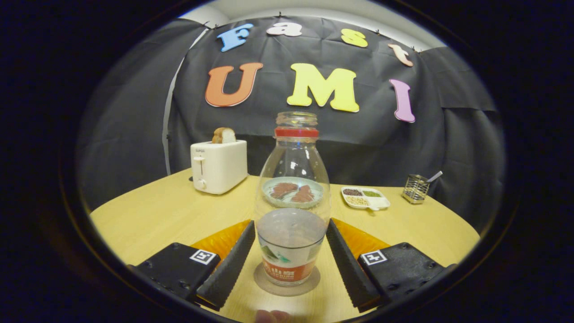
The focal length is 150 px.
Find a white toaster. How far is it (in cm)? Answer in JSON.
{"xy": [218, 158], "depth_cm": 35.6}
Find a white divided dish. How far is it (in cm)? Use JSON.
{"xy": [377, 203], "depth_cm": 37.9}
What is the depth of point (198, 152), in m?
0.34
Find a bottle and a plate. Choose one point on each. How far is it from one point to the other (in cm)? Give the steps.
Bottle: pixel (293, 189), depth ≈ 9.7 cm
Plate: pixel (281, 202), depth ≈ 9.8 cm
Gap across the image ≈ 1.4 cm
Depth gap = 9.8 - 9.7 = 0.1 cm
Total distance = sqrt(gap across the image^2 + depth gap^2) = sqrt(1.4^2 + 0.1^2) = 1.4 cm
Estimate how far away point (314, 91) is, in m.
0.59
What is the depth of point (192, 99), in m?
0.57
